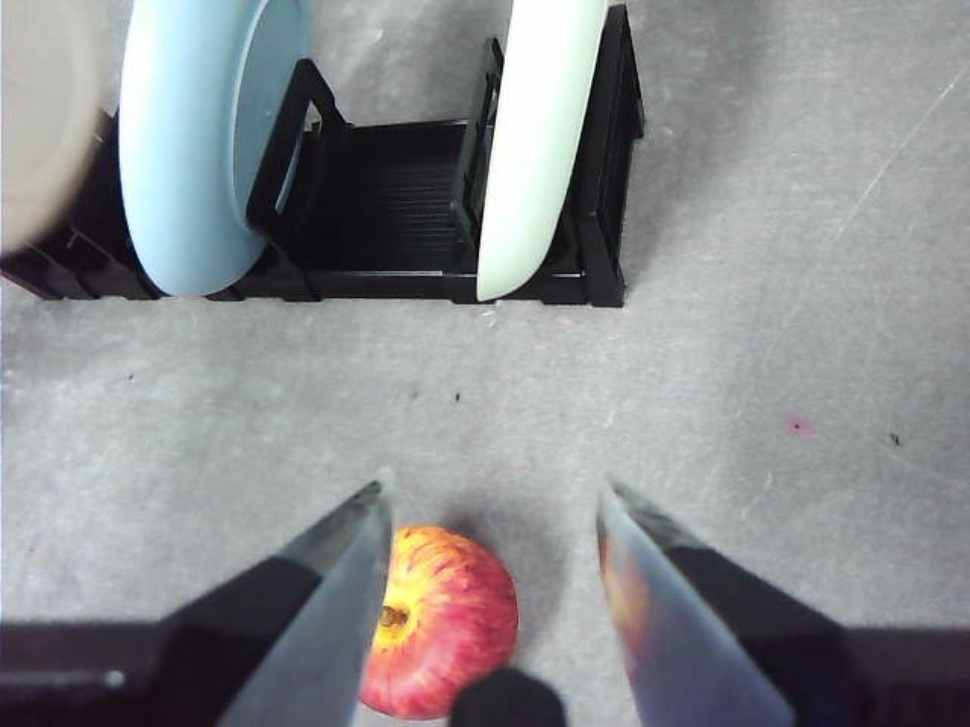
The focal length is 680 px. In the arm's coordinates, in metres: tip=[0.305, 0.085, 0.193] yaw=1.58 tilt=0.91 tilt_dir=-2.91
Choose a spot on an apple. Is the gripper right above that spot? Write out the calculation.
Apple: at (446, 635)
Spot straight below the gripper: (609, 626)
Error right in the picture ≈ -0.051 m
Error up in the picture ≈ -0.011 m
Picture right, in the arm's axes = (cos(yaw), sin(yaw)) = (cos(1.58), sin(1.58)) = (-0.009, 1.000)
Picture up, in the arm's axes = (-sin(yaw), cos(yaw)) = (-1.000, -0.009)
Move = error right · picture right + error up · picture up = -0.051 · (-0.009, 1.000) + (-0.011) · (-1.000, -0.009) = (0.011, -0.051) m
Goal = tip + move = (0.305, 0.085) + (0.011, -0.051) = (0.316, 0.034) m
Length of the move = √(0.011² + (-0.051)²) = 0.052 m
Lined up (within 0.02 m)? 0.052 ≥ 0.02, so no
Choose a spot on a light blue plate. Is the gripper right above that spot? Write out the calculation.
Light blue plate: at (209, 64)
Spot straight below the gripper: (609, 626)
Error right in the picture ≈ -0.119 m
Error up in the picture ≈ 0.185 m
Picture right, in the arm's axes = (cos(yaw), sin(yaw)) = (cos(1.58), sin(1.58)) = (-0.009, 1.000)
Picture up, in the arm's axes = (-sin(yaw), cos(yaw)) = (-1.000, -0.009)
Move = error right · picture right + error up · picture up = -0.119 · (-0.009, 1.000) + 0.185 · (-1.000, -0.009) = (-0.184, -0.121) m
Goal = tip + move = (0.305, 0.085) + (-0.184, -0.121) = (0.121, -0.036) m
Length of the move = √((-0.184)² + (-0.121)²) = 0.220 m
Lined up (within 0.02 m)? 0.220 ≥ 0.02, so no
